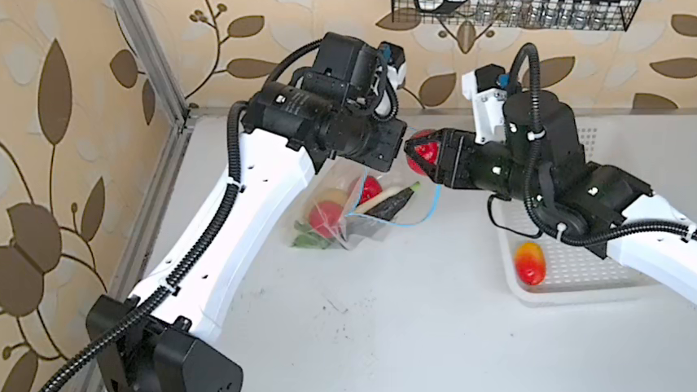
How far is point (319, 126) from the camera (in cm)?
53.9
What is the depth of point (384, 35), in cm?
111.2
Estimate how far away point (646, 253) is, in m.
0.53
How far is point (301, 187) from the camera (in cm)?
54.5
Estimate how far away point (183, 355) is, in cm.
42.9
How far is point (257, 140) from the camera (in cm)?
52.7
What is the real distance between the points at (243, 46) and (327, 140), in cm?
67.2
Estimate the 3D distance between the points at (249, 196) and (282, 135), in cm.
6.3
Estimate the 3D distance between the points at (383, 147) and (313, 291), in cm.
37.3
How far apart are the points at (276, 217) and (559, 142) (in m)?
0.27
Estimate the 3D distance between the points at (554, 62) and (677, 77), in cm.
26.0
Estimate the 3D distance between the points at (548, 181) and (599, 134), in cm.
52.7
